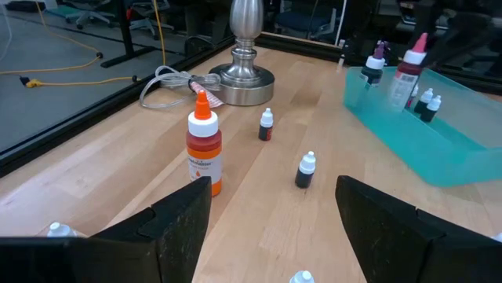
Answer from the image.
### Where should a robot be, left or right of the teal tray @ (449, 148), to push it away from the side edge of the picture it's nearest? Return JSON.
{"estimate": "right"}

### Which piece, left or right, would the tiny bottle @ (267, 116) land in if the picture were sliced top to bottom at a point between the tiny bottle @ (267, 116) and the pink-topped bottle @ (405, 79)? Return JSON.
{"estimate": "left"}

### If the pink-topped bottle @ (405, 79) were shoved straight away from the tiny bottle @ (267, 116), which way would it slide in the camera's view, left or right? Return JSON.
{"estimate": "right"}

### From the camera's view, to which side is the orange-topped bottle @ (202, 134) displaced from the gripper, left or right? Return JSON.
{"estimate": "left"}

